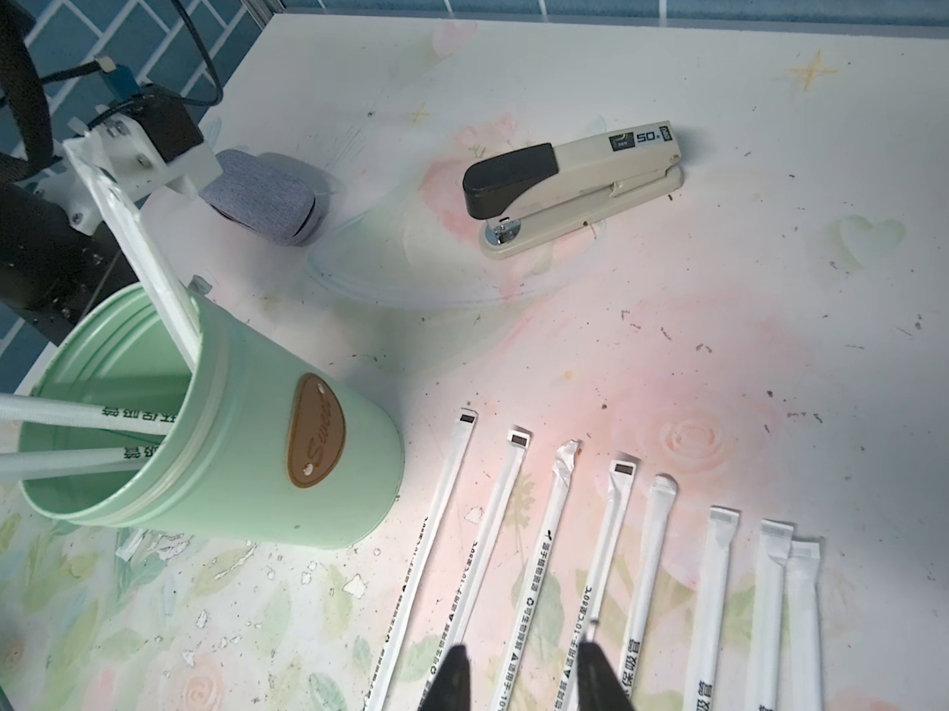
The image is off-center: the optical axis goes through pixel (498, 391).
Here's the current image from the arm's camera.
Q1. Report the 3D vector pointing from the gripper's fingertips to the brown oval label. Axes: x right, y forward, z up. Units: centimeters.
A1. (-10.4, 14.4, 3.8)

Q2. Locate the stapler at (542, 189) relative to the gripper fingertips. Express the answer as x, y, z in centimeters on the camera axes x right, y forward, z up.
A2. (2.1, 21.0, 19.0)

